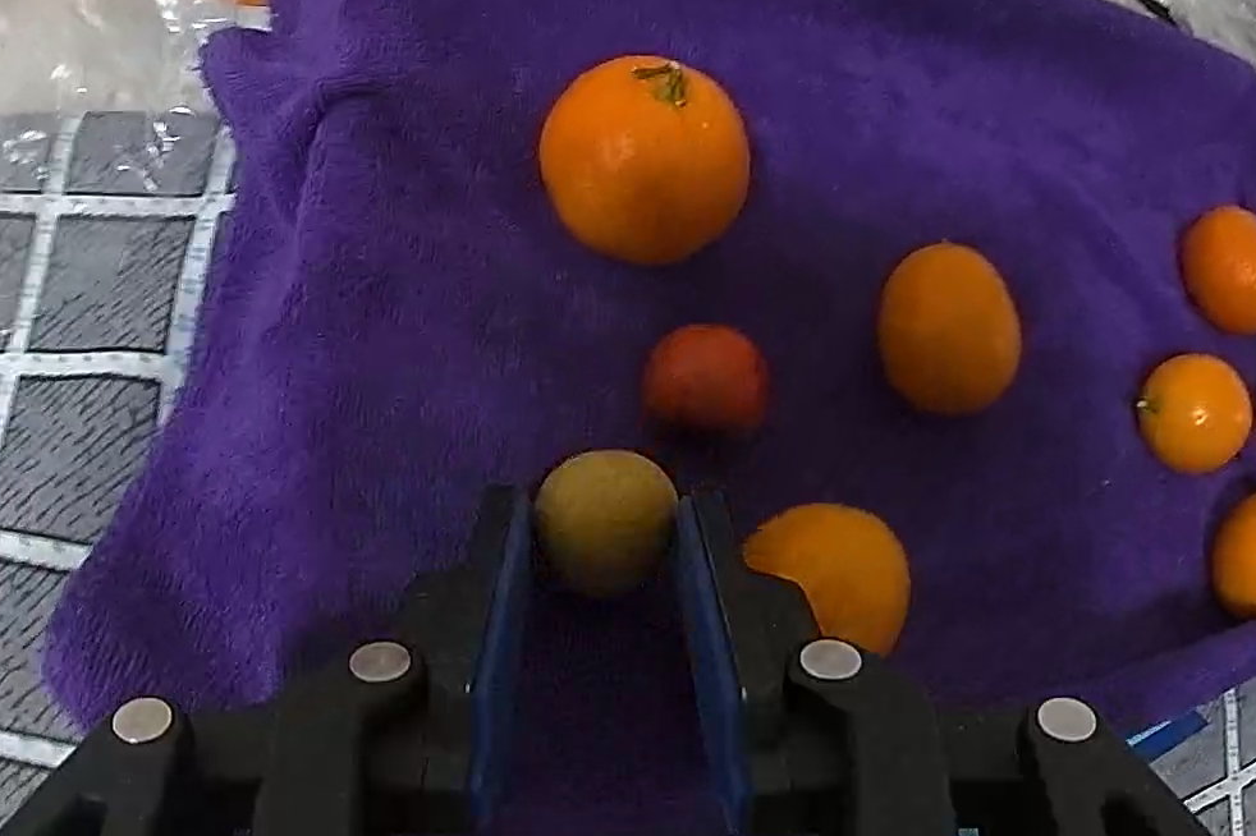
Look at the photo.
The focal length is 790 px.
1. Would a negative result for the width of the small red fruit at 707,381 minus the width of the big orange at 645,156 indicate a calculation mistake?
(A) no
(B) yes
(A)
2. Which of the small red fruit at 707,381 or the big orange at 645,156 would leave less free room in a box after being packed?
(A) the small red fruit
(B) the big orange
(B)
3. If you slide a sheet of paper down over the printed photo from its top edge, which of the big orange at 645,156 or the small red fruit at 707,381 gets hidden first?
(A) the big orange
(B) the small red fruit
(A)
